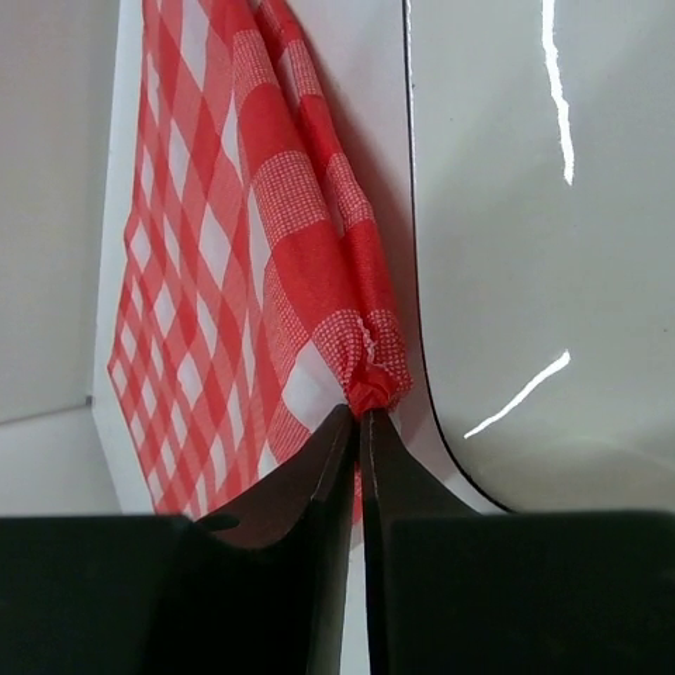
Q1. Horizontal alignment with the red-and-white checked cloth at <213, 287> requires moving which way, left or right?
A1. left

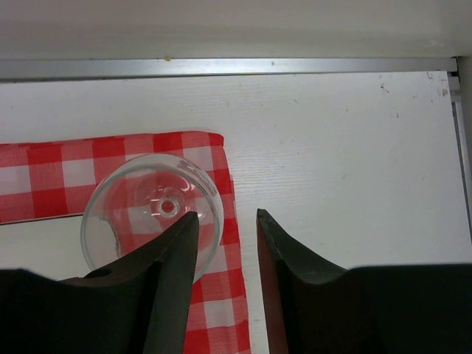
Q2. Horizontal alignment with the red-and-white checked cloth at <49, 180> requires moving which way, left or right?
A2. left

